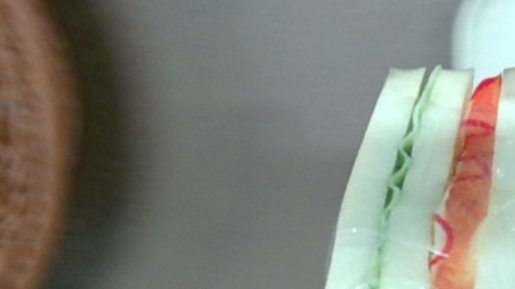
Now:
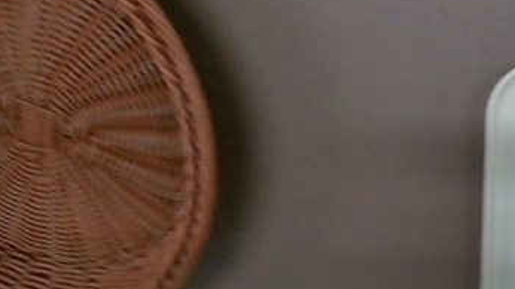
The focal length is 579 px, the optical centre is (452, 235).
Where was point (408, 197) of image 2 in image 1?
hidden
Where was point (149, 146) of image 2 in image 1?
out of view
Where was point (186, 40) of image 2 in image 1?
out of view
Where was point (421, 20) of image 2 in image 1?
out of view
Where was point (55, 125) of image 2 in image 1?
out of view
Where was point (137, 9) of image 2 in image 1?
out of view
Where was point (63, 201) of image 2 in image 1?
out of view
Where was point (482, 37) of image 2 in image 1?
out of view
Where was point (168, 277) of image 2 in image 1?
out of view
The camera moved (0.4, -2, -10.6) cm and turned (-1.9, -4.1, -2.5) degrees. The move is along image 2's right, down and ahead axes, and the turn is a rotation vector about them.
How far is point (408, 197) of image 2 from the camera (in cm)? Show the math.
Same point in image 1: hidden, so can't triangulate
Estimated depth ≈ 40.1 cm
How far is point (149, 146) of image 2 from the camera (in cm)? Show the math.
Same point in image 1: out of view, so can't triangulate
Estimated depth ≈ 39.6 cm
